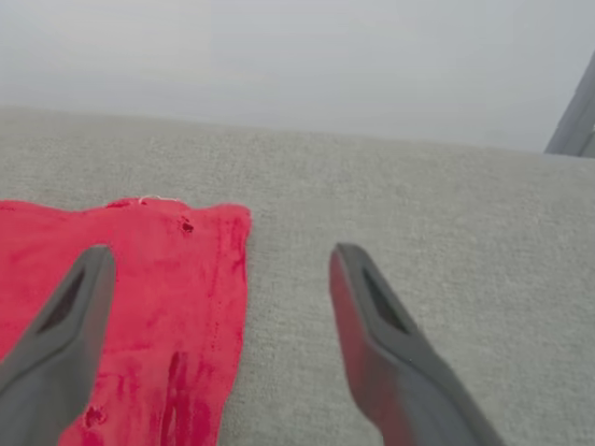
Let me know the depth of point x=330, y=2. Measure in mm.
479
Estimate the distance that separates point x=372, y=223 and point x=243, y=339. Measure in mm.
110
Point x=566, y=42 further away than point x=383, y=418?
Yes.
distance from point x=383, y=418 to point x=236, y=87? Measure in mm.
494
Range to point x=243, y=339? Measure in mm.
255
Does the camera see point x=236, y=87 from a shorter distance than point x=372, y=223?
No.
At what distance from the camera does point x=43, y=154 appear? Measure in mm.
332
